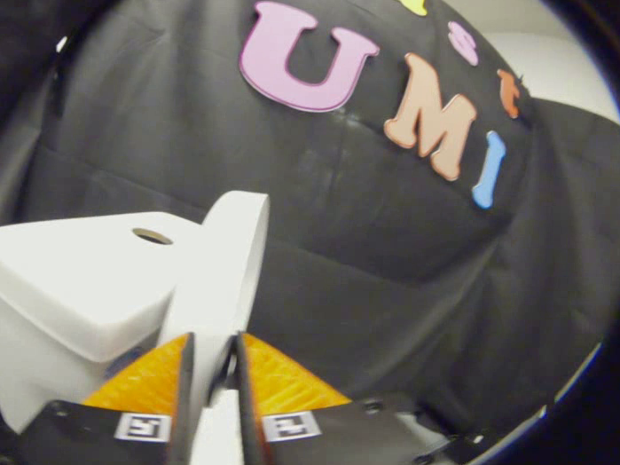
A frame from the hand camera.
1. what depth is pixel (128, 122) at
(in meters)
About 0.452 m
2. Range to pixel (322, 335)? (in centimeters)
About 79.1 cm
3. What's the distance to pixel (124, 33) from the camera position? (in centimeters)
About 38.4 cm
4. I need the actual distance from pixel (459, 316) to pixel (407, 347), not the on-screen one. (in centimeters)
About 34.5 cm
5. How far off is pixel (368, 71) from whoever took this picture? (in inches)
About 24.4 in
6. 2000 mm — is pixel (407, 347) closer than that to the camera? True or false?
True
